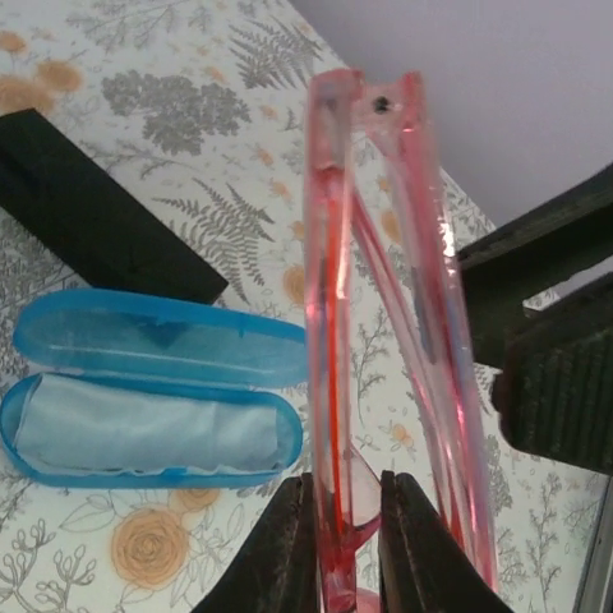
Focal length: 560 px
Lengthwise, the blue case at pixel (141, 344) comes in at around 15 centimeters.
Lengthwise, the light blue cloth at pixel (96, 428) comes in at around 14 centimeters.
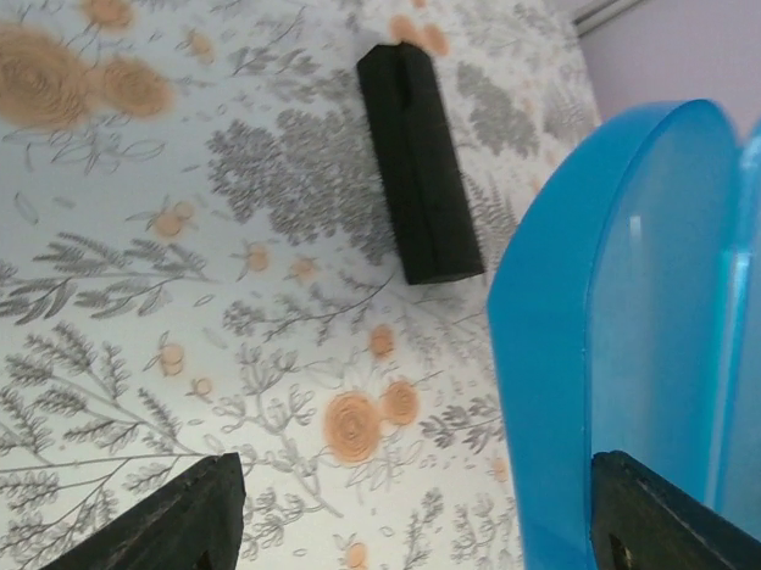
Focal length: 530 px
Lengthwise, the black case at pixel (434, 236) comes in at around 16 centimeters.
